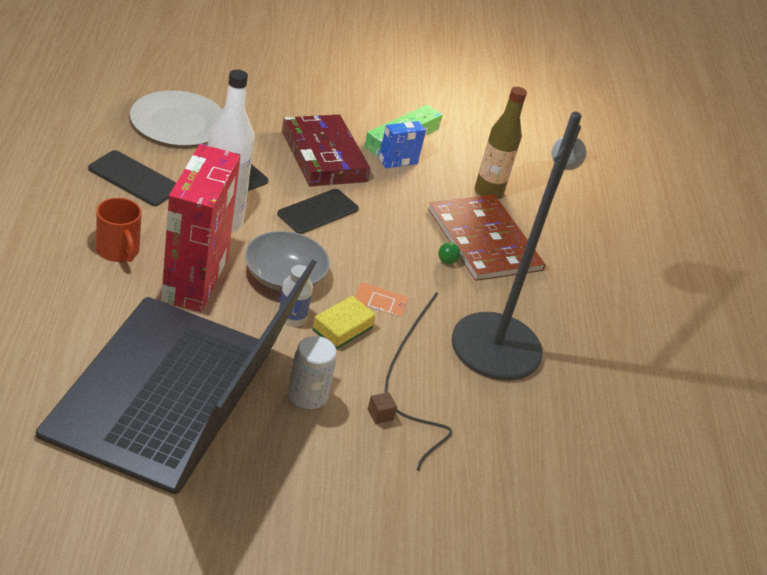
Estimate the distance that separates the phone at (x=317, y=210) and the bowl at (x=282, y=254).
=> 0.15 m
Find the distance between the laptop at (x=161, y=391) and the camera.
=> 1.71 m
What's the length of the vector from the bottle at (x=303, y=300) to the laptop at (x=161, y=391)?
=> 0.28 m
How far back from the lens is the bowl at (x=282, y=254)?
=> 2.00 m
